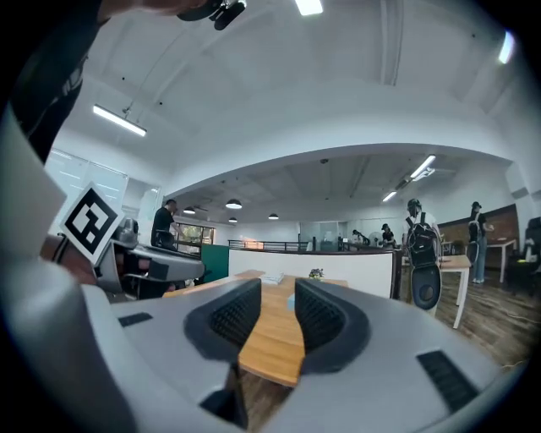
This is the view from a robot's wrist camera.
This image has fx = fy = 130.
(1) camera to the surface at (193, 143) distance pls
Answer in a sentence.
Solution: I'd estimate 2.73 m.
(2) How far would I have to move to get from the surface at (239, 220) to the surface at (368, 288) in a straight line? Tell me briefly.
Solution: roughly 7.55 m
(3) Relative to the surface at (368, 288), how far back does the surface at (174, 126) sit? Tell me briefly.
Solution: Around 1.44 m deeper.
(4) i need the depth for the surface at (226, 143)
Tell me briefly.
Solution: 2.11 m.
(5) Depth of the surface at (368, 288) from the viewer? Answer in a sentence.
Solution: Its depth is about 0.88 m.
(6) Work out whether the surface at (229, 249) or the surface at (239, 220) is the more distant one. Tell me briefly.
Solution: Looks like the surface at (239, 220).
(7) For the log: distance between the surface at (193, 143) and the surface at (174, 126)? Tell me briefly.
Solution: Approximately 0.70 m.
